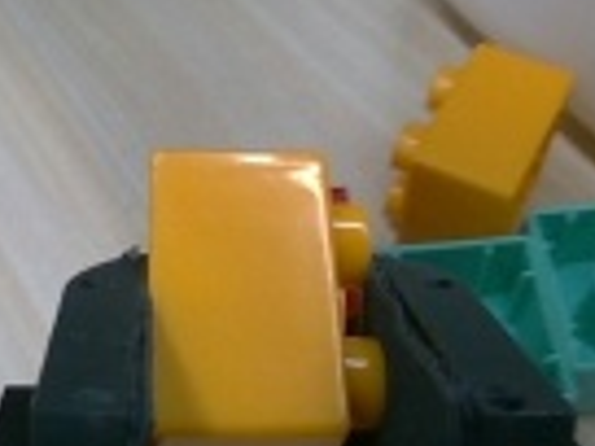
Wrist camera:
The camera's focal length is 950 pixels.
As the crow flies, the orange brick located at <247, 321> to point <435, 155> is 8.6 centimeters.
As the crow flies, point <531, 172> to point <413, 255> is 2.6 centimeters.
As the crow flies, point <85, 177> to point <347, 417> is 13.1 centimeters.
As the crow flies, point <290, 212> to point <544, 41> is 11.5 centimeters.
Weighing point <531, 172> against the orange brick located at <247, 321> for camera distance, the nearer is the orange brick located at <247, 321>.
Checking point <290, 212> against point <435, 155>, the farther from the camera turns out to be point <435, 155>.
